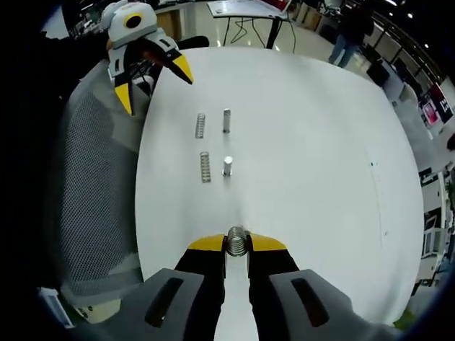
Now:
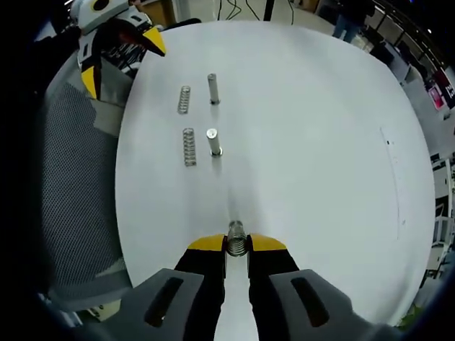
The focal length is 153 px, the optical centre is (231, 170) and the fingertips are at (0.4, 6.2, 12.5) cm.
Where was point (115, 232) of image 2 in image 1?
[133, 232]
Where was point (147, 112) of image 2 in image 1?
[166, 132]
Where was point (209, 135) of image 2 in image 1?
[226, 161]
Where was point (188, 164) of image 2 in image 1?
[205, 181]
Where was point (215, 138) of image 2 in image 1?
[230, 163]
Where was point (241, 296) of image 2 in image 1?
[241, 296]
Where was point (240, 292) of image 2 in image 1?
[240, 292]
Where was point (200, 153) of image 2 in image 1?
[213, 173]
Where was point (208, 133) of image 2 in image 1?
[225, 160]
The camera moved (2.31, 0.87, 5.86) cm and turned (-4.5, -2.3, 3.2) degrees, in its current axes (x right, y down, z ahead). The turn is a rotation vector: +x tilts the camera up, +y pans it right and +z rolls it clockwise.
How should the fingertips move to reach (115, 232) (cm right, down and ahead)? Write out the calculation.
Same point in image 1: (133, 232)
Lens distortion: too large to triangulate
Depth ≈ 19.3 cm
Right of the camera ≈ -20.2 cm
Down from the camera ≈ 10.9 cm
Offset = (right, down, depth) - fingertips = (-20.2, 10.9, 19.3) - (0.4, 6.2, 12.5) = (-20.6, 4.7, 6.8) cm
Between the fingers? no
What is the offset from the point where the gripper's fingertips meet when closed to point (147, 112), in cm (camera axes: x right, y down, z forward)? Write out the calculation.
Same point in image 1: (166, 132)
Lens distortion: too large to triangulate
Depth ≈ 22.8 cm
Right of the camera ≈ -14.9 cm
Down from the camera ≈ -10.2 cm
Offset = (right, down, depth) - fingertips = (-14.9, -10.2, 22.8) - (0.4, 6.2, 12.5) = (-15.3, -16.4, 10.3) cm
Between the fingers? no
